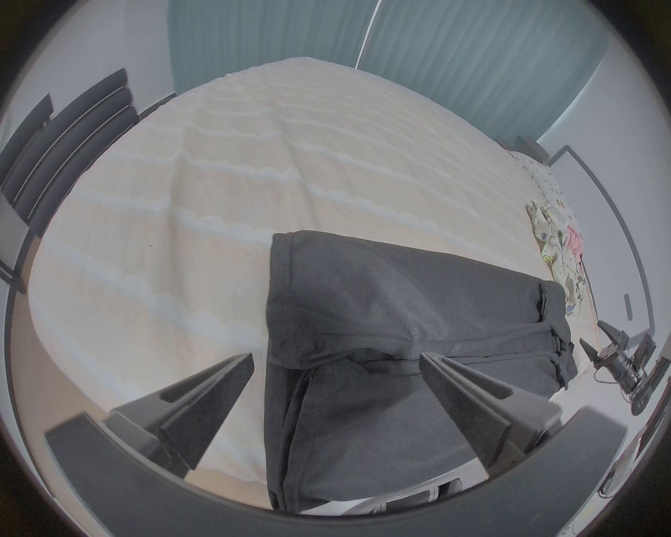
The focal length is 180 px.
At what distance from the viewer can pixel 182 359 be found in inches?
3.46

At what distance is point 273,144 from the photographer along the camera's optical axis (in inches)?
7.55

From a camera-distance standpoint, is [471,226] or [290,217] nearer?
[290,217]

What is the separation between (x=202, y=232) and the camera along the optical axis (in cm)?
12.9

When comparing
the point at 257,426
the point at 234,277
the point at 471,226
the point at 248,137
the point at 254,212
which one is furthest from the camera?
the point at 471,226

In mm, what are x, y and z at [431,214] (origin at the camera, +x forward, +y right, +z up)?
(209, 123, 68)

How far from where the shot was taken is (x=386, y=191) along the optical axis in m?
0.204

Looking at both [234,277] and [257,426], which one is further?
[234,277]

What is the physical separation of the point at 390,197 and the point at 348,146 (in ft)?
0.342

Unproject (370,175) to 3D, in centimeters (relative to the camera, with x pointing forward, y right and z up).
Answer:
(21.0, 4.5, 11.6)

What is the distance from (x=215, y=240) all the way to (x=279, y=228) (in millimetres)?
54

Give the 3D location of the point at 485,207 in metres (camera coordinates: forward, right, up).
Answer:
(0.277, 0.293, 0.118)

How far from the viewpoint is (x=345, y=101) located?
0.322 metres

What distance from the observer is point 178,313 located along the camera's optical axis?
0.323 feet

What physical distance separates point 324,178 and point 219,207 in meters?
0.113

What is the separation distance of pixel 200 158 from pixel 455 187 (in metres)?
0.384

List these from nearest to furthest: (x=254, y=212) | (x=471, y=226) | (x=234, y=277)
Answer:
(x=234, y=277) → (x=254, y=212) → (x=471, y=226)

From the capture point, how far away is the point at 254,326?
4.39 inches

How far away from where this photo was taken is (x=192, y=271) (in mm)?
115

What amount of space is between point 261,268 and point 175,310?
6.9 centimetres

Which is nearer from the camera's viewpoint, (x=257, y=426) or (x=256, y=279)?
(x=257, y=426)

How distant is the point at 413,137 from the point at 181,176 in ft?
1.351

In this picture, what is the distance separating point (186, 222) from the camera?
12.8 centimetres
